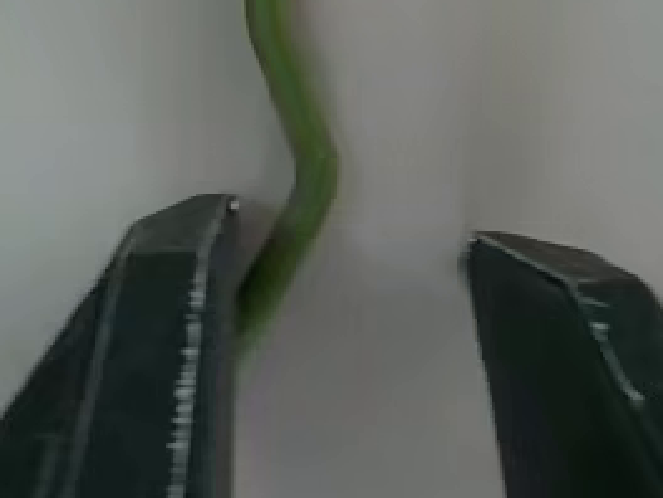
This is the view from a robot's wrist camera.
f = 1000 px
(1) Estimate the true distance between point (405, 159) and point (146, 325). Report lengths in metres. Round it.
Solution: 0.04 metres
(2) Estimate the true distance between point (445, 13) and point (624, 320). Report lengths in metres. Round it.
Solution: 0.04 metres
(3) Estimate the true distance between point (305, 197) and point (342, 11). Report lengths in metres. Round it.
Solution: 0.02 metres
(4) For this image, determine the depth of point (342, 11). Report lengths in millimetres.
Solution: 104 millimetres
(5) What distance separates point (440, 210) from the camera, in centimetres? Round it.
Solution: 11 centimetres
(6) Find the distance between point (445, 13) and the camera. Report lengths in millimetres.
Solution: 104 millimetres
